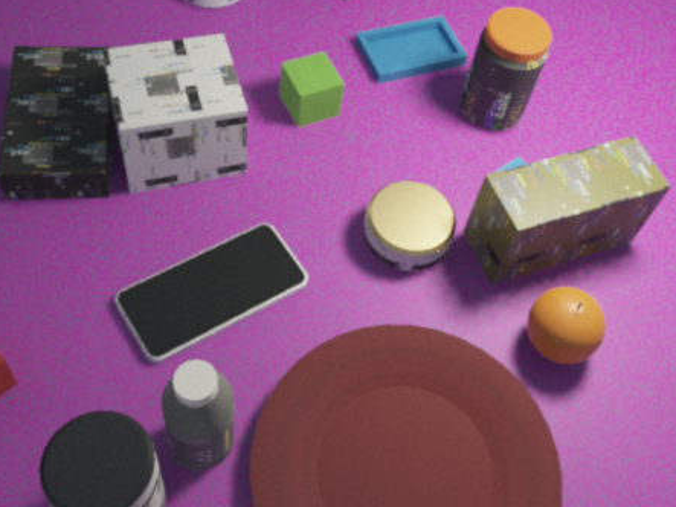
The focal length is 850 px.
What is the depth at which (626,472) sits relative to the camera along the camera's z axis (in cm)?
71.2

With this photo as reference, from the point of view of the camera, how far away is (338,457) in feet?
2.27

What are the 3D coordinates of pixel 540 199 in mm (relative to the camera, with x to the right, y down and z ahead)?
(178, -47, 740)

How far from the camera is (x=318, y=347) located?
728mm

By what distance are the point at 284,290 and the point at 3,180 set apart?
10.65 inches

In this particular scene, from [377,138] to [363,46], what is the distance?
4.67 inches

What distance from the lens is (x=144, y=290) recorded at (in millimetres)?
750

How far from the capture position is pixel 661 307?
0.80m

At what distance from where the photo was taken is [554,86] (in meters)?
0.94

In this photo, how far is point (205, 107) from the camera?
2.476ft

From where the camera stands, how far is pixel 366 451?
0.70m

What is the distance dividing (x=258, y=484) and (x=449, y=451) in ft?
0.52

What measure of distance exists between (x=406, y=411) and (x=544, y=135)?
1.179ft

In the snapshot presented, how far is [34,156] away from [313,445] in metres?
0.36

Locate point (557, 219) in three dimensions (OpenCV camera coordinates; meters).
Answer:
(0.190, -0.030, 0.730)

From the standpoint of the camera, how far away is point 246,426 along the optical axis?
27.64 inches

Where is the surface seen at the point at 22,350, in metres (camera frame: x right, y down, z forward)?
(-0.264, 0.081, 0.718)
